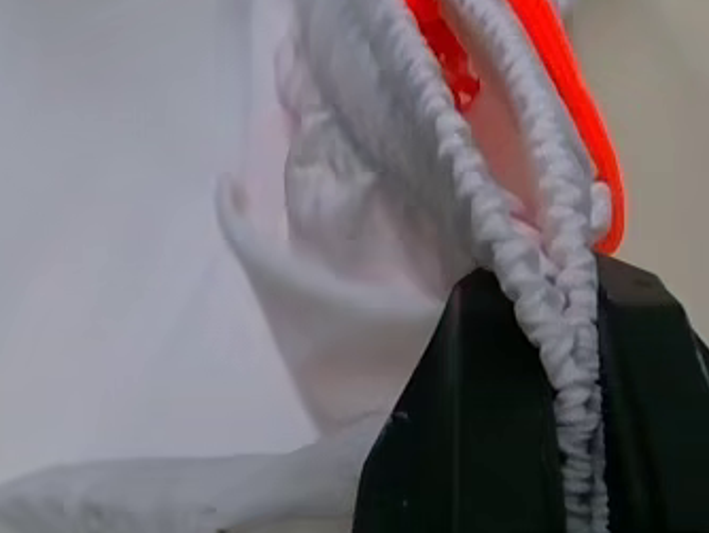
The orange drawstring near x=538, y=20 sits 9.9cm from the camera.
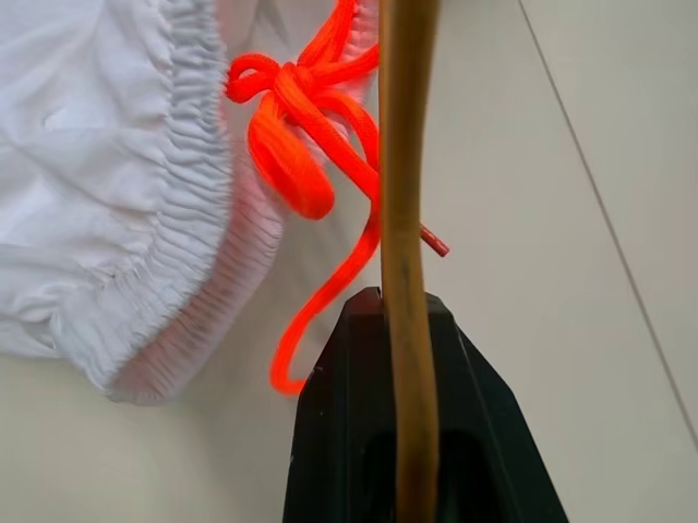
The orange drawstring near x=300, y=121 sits 8.9cm from the camera.
